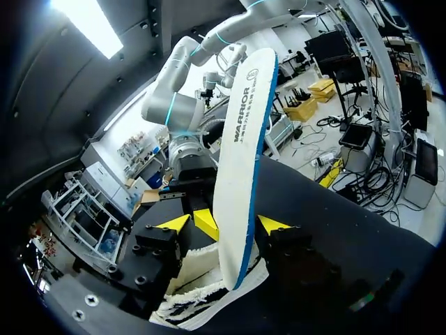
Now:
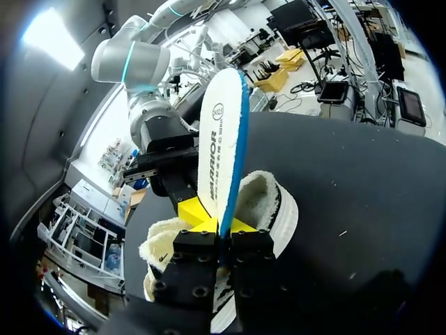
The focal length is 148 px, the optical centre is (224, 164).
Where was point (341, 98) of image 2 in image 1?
[362, 144]
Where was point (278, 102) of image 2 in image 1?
[303, 133]
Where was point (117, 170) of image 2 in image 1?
[135, 162]
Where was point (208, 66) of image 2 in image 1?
hidden
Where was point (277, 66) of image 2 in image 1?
[308, 95]
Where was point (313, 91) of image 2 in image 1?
[338, 127]
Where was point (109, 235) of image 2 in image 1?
[112, 221]
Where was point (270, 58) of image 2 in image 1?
[302, 85]
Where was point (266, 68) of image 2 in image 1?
[297, 95]
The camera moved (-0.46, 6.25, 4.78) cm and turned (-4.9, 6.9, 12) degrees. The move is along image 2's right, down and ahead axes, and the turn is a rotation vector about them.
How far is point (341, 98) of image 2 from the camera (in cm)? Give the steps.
Same point in image 1: (362, 144)
Lens distortion: too large to triangulate
Depth ≈ 60.8 cm
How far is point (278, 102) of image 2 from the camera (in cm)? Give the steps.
Same point in image 1: (303, 133)
Lens distortion: too large to triangulate
Depth ≈ 171.1 cm
